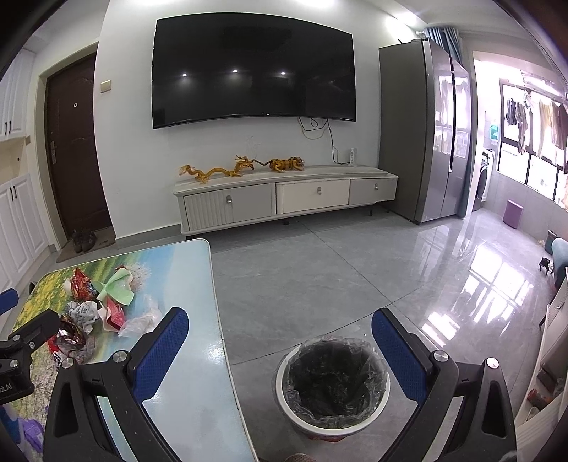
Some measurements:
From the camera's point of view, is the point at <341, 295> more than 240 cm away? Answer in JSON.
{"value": false}
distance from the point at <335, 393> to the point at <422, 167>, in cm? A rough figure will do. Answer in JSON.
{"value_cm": 180}
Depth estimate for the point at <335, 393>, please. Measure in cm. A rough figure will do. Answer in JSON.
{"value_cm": 50}
